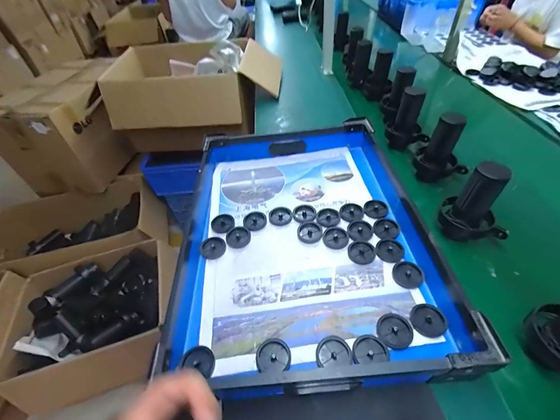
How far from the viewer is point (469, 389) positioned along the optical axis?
16.22 inches

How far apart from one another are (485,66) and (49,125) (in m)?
1.717

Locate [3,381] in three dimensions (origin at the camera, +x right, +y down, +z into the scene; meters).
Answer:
(-0.821, 0.511, 0.827)

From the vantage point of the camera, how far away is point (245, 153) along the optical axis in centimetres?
79.7

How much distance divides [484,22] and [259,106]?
3.909ft

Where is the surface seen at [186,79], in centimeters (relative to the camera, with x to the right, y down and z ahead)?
(-37.6, -52.4, 112.1)

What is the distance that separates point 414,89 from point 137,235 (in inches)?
44.23

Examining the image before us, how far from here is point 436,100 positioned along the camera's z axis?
4.351 feet

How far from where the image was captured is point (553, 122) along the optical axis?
2.596 feet

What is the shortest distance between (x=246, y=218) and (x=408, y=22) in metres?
1.442

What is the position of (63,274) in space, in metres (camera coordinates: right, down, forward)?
(-0.854, 0.256, 1.099)

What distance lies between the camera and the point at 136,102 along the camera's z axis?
110.8 centimetres

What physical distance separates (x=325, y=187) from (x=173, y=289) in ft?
1.373

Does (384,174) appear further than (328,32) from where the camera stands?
No

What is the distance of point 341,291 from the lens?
504mm

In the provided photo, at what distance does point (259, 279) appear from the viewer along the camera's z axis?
0.536 m

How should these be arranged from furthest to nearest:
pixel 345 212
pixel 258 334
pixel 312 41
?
pixel 312 41 → pixel 345 212 → pixel 258 334

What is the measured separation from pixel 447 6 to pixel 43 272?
7.258 feet

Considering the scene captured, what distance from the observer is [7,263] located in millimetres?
1046

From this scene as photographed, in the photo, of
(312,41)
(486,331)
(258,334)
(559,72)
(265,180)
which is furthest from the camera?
(312,41)

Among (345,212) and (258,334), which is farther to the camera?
(345,212)

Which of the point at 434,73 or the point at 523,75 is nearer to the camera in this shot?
the point at 523,75

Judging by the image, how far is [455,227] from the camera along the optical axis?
55.9 cm
